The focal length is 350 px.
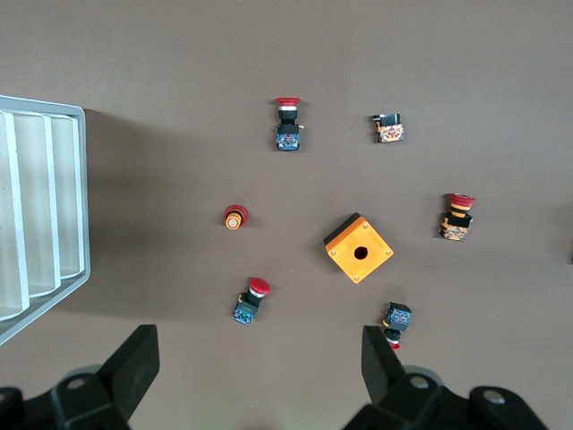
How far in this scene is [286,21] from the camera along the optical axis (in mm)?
513

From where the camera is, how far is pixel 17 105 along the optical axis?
1.332ft

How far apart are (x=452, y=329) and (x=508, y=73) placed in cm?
44.8

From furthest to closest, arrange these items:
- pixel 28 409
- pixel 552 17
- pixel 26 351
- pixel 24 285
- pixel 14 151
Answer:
pixel 26 351 > pixel 552 17 > pixel 24 285 > pixel 14 151 > pixel 28 409

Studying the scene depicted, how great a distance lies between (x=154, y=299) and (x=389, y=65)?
0.553 m

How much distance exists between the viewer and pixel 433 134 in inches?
21.98

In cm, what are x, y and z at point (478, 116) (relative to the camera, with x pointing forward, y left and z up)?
(55.3, -30.5, 16.4)

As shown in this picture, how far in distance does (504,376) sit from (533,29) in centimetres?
61.8

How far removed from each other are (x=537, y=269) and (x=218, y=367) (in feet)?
2.007

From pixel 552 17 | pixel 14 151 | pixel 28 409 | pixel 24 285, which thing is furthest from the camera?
pixel 552 17

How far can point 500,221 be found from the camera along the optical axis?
1.959 feet

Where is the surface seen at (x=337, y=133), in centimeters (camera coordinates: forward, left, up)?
(55.4, -7.7, 13.7)

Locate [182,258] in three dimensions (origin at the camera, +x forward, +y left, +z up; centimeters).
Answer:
(59.8, 18.4, -6.8)

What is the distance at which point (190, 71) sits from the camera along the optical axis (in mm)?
526

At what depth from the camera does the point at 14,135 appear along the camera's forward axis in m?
0.409

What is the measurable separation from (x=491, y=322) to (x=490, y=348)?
0.057 metres

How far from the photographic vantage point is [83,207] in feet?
1.845

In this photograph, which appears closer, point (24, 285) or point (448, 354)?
point (24, 285)

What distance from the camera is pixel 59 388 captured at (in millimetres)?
102

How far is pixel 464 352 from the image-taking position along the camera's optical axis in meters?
0.659

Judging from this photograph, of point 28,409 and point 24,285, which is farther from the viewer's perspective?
point 24,285

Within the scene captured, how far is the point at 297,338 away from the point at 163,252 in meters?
0.287

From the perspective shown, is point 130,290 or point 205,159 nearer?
point 205,159
